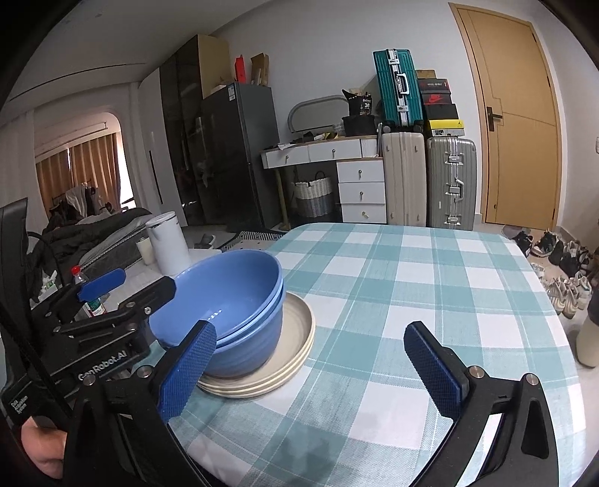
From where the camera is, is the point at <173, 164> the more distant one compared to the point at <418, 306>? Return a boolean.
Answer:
True
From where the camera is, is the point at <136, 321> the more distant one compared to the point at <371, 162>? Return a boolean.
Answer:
False
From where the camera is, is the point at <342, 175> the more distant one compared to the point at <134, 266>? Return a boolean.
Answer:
True
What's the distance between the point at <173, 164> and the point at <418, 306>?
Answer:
Roughly 2.96 metres.
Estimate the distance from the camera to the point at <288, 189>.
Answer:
Roughly 2.00 metres.
